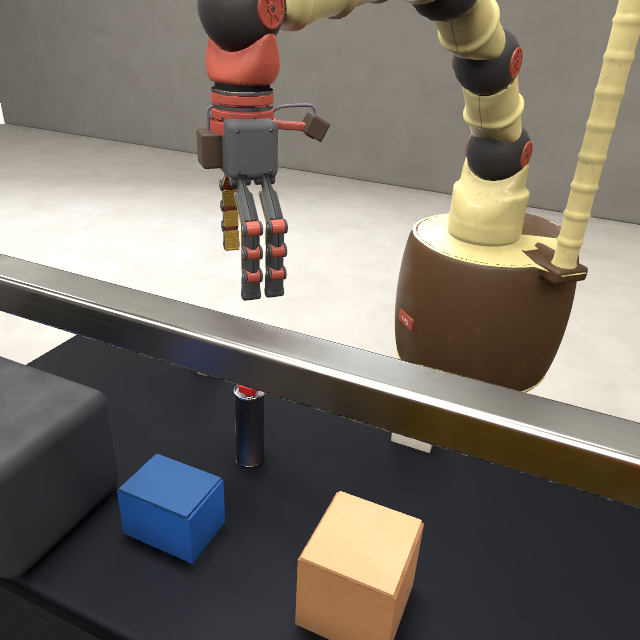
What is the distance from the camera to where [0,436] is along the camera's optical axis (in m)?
0.61

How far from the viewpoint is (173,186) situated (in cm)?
527.1

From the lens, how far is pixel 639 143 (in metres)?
4.65

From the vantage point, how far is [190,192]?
5.13 meters

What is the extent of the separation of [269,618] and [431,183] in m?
5.22

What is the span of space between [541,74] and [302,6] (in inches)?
190.37

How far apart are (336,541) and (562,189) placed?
5.09m

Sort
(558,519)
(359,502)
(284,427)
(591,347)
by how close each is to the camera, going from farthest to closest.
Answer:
1. (591,347)
2. (284,427)
3. (558,519)
4. (359,502)

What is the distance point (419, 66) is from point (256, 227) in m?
5.06

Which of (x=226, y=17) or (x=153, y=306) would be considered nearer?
(x=153, y=306)

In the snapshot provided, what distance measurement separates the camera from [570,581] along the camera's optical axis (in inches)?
26.66

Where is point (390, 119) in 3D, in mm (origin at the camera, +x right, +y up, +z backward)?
(652, 1854, -5372)

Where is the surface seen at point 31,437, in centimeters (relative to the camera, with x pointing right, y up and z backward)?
(-30.7, -12.5, -61.9)

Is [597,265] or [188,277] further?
[597,265]

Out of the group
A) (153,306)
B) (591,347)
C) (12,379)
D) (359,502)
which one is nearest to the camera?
(153,306)

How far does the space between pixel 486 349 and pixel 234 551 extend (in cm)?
73.0

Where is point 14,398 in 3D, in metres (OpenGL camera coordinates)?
(-0.354, -0.091, -0.673)

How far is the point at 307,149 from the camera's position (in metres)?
5.83

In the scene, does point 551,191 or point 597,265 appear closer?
point 597,265

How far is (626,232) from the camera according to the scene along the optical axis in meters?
4.72

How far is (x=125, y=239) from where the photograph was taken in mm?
4074

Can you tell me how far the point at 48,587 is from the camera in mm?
639

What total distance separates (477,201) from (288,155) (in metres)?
5.00
